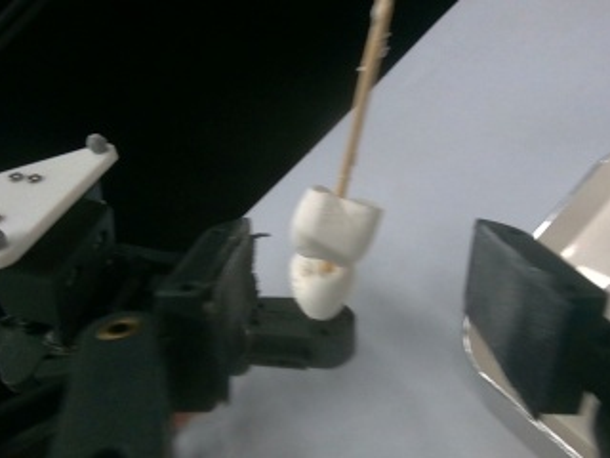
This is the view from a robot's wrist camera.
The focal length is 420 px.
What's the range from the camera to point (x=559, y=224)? 20.7 centimeters
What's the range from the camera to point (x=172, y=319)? 7.1 centimeters
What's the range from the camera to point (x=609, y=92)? 25.5 centimeters
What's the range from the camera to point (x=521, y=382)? 8.1 centimeters
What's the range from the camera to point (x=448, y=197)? 28.8 centimeters
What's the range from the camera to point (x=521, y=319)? 8.0 centimeters
